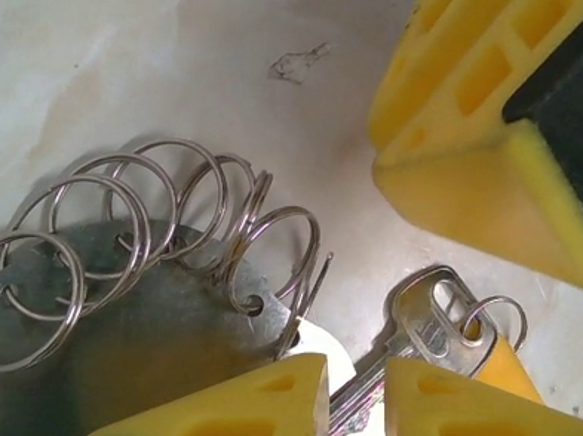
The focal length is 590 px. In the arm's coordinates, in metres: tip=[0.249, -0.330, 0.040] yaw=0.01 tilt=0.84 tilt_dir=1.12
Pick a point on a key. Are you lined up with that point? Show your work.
Key: at (401, 337)
Spot straight below the gripper: (300, 374)
Offset right in the image ≈ 0.024 m
Offset up in the image ≈ 0.008 m
Image right, in the arm's axes = (cos(yaw), sin(yaw)) = (cos(0.01), sin(0.01)) = (1.000, 0.010)
Image up, in the arm's axes = (-sin(yaw), cos(yaw)) = (-0.010, 1.000)
Move = offset right · image right + offset up · image up = 0.024 · (1.000, 0.010) + 0.008 · (-0.010, 1.000) = (0.024, 0.008) m
Target = tip + move = (0.249, -0.330) + (0.024, 0.008) = (0.273, -0.322) m
Length of the move = √(0.024² + 0.008²) = 0.025 m
Lined up (within 0.02 m)? 0.025 ≥ 0.02, so no
